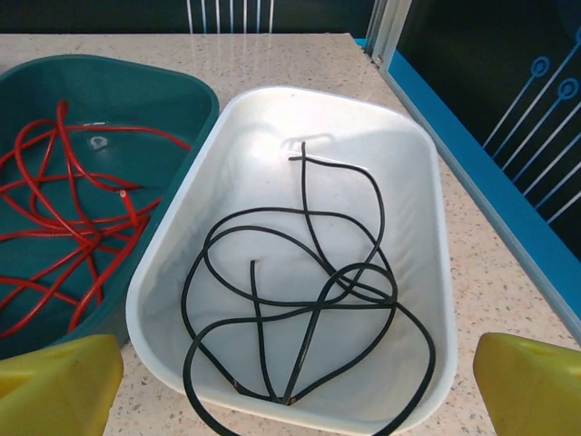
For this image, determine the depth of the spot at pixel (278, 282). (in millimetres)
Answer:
Looks like 252 millimetres.
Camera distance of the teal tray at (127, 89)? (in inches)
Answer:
Close to 12.1 inches.
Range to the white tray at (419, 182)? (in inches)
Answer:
Roughly 10.1 inches.
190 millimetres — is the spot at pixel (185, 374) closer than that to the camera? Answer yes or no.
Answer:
yes
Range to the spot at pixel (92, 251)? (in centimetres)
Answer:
The depth is 24.7 centimetres.
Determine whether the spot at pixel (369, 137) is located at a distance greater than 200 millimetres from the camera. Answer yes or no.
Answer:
yes
